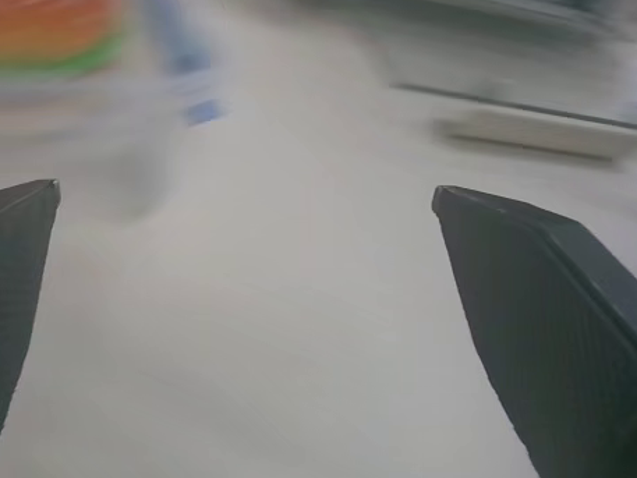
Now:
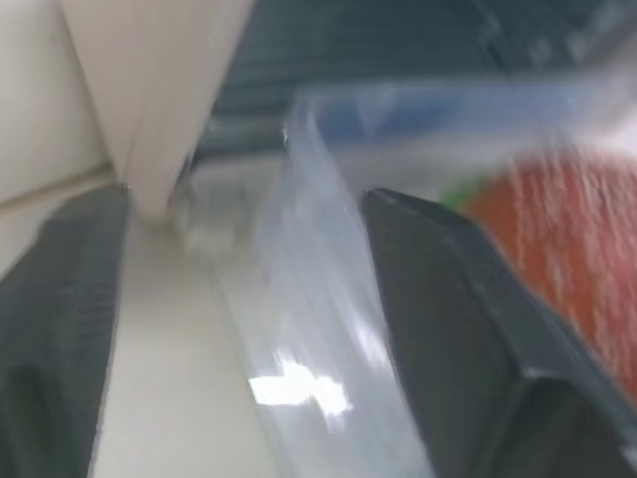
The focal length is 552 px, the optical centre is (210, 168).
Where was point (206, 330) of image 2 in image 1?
[361, 38]
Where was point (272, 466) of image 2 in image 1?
[396, 90]
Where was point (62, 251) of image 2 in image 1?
on the gripper
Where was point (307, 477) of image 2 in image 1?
[418, 101]
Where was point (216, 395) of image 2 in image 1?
[363, 59]
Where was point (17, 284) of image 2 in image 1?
on the gripper
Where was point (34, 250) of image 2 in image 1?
on the gripper
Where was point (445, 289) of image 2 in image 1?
on the gripper
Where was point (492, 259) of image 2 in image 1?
on the gripper
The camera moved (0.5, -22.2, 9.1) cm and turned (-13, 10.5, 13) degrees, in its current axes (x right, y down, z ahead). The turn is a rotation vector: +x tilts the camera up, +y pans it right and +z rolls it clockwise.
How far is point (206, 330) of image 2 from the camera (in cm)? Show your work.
Match in image 1: (361, 38)
Lens distortion: small
Without the rotation = (361, 38) rotated by (13, -10.5, -13) degrees = (216, -119)
Parallax in y = -119 - 330 = -449 px
Pixels from centre = -119 - 168 = -287 px
Depth = (focal length · move down - pixels from centre · move ahead) / parallax = (552 · (-22.2) - (-287) · 9.1) / (-449) = (-12254.4 - (-2611.7)) / (-449) = -9642.7 / (-449) = 21.5 cm
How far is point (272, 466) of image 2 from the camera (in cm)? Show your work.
Match in image 1: (396, 90)
Lens distortion: small
Without the rotation = (396, 90) rotated by (13, -10.5, -13) degrees = (261, -68)
Parallax in y = -68 - 466 = -534 px
Pixels from centre = -68 - 168 = -236 px
Depth = (focal length · move down - pixels from centre · move ahead) / parallax = (552 · (-22.2) - (-236) · 9.1) / (-534) = (-12254.4 - (-2147.6)) / (-534) = -10106.8 / (-534) = 18.9 cm
